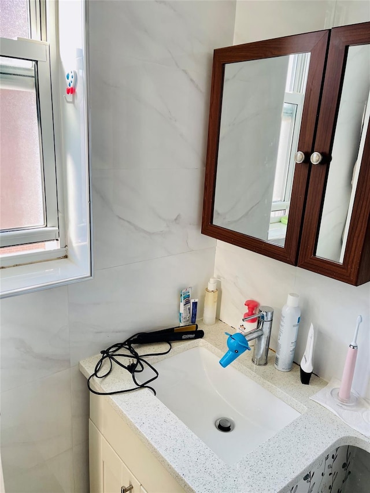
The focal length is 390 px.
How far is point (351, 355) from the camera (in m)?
1.058
